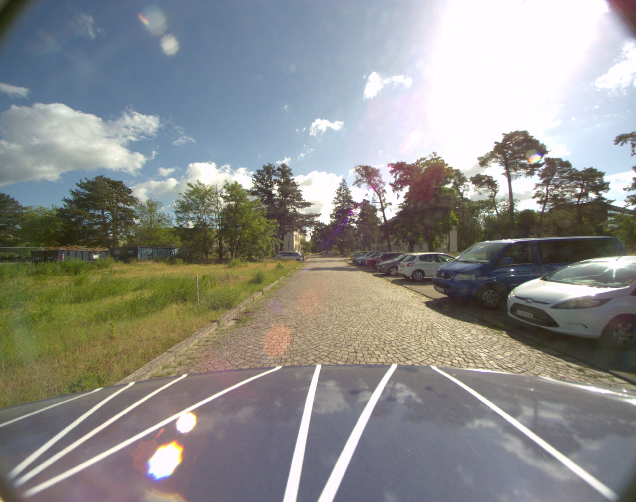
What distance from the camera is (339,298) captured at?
813cm

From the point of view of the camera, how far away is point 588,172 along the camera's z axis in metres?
44.1

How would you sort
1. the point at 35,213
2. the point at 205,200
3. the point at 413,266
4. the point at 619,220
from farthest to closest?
the point at 619,220, the point at 35,213, the point at 205,200, the point at 413,266

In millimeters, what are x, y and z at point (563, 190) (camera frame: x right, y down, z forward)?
(53936, -13880, 49423)

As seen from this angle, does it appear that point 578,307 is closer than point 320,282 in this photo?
Yes

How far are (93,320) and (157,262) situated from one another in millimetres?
19085

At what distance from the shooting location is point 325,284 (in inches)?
434

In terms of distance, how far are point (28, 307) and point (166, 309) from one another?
13.8ft

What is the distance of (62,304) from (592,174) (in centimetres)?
7339

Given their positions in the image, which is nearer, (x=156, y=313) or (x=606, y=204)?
(x=156, y=313)

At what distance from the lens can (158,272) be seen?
16220 millimetres

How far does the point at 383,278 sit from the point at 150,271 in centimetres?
1649

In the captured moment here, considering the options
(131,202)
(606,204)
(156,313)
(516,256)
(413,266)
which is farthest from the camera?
(131,202)

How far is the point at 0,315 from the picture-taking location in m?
5.26

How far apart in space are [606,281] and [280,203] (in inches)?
1708

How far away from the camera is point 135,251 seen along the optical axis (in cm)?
2061

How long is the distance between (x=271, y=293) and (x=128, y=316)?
509 cm

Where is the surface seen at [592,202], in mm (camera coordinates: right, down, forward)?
(50432, -9358, 41250)

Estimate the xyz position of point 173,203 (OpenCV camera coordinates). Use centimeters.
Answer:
(-1718, -585, 2637)

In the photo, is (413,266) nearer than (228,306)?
No

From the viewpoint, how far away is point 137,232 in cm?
4952

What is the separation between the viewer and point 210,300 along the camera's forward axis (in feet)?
20.9

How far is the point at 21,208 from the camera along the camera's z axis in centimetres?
5649
